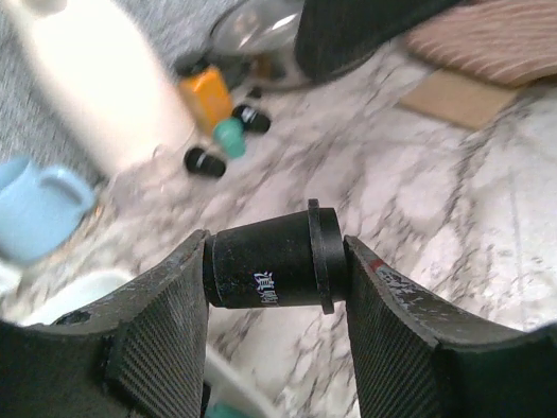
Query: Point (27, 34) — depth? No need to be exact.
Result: About 15 in.
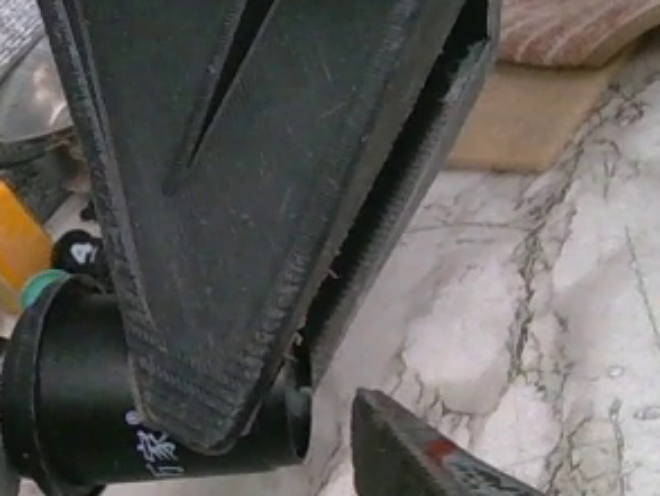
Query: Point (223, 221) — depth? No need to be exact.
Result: About 5 in.
